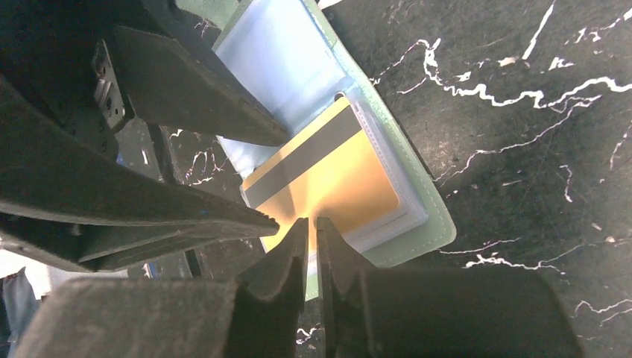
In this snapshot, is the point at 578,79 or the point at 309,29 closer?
the point at 578,79

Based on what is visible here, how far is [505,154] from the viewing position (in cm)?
12.1

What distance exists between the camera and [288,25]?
0.166 metres

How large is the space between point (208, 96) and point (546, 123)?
132 millimetres

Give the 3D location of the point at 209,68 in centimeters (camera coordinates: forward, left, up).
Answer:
(13.3, 4.4, 4.7)

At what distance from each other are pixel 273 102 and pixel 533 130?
0.122 meters

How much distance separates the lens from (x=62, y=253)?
10.5 cm

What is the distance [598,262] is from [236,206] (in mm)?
132

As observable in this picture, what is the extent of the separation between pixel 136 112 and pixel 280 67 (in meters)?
0.075

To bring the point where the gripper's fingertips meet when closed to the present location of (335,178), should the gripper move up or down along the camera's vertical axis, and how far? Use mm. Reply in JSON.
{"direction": "up", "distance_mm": 19}

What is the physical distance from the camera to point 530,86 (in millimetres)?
112

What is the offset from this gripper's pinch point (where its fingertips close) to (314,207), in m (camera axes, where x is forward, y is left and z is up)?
(0.012, -0.007, 0.005)

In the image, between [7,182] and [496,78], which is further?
[496,78]

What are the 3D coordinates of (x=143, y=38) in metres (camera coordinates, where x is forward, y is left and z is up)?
(0.114, 0.062, 0.051)

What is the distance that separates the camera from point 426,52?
13.1cm

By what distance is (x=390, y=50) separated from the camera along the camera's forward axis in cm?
14.0

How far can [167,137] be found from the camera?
0.850ft

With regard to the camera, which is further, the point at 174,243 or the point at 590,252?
the point at 174,243

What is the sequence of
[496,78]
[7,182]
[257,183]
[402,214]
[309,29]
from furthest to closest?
[257,183] > [309,29] > [402,214] > [496,78] > [7,182]

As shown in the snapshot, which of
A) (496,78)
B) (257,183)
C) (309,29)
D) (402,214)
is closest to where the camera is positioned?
(496,78)

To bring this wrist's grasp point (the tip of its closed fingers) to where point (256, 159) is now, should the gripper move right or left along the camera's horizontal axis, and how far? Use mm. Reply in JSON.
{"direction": "left", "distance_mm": 28}

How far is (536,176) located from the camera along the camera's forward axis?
0.116 m

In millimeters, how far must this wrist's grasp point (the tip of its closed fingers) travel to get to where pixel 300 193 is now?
19

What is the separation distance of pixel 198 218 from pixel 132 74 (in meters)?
0.067

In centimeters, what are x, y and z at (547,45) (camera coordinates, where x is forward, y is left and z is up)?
(10.8, -7.8, 4.6)

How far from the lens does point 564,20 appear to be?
104 millimetres

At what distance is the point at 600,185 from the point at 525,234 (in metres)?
0.029
